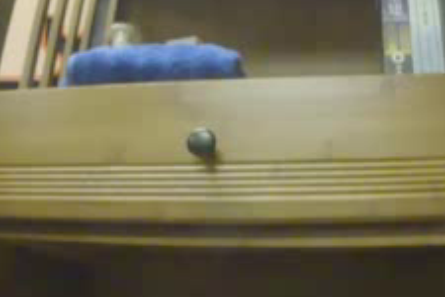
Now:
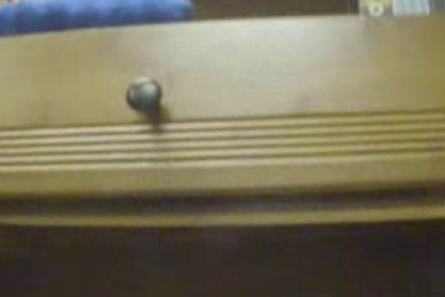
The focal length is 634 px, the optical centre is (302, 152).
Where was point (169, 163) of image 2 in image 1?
[220, 197]
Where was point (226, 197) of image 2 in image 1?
[267, 224]
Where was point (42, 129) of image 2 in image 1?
[118, 166]
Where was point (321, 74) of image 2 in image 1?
[346, 124]
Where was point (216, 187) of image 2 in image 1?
[259, 217]
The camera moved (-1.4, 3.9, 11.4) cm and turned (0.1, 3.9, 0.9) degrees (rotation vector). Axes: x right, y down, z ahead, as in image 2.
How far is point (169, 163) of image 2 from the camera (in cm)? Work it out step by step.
Match in image 1: (220, 197)
Lens distortion: too large to triangulate
Depth ≈ 44.7 cm
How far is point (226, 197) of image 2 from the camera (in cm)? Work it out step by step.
Match in image 1: (267, 224)
Lens distortion: too large to triangulate
Depth ≈ 44.8 cm
